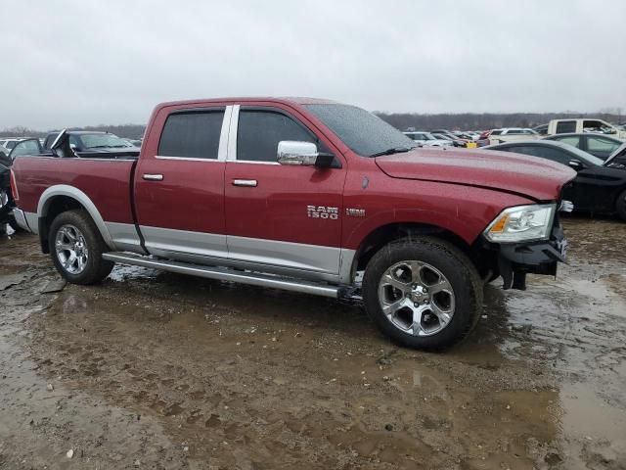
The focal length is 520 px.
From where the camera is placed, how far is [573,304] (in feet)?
16.1

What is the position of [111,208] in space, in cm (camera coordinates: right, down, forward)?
(-204, -27, 531)

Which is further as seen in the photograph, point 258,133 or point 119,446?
point 258,133

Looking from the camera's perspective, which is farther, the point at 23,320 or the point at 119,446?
the point at 23,320

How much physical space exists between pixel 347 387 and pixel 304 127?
6.87 feet

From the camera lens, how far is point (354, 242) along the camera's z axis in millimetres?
4047

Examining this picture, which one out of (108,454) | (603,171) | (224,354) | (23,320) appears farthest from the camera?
(603,171)

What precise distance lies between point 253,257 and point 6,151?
7251 mm

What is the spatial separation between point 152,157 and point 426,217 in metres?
2.77

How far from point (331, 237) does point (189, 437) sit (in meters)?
1.84

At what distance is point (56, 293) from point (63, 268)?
1.18 feet

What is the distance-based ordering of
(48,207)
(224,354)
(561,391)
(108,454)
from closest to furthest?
1. (108,454)
2. (561,391)
3. (224,354)
4. (48,207)

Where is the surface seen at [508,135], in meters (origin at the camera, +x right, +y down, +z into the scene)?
(10.96, -5.57, 29.31)

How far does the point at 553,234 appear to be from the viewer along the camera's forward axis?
3889 millimetres

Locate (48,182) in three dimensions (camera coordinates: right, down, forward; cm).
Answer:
(-291, -57, 573)

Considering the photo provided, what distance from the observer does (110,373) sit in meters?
3.73

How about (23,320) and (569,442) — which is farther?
(23,320)

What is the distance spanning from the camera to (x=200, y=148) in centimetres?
482

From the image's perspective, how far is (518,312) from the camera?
4727 millimetres

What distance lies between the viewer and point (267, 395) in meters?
3.40

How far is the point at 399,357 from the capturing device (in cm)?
388

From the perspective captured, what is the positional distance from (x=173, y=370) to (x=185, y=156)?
2046 mm

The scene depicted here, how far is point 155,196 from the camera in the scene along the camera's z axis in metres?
4.95
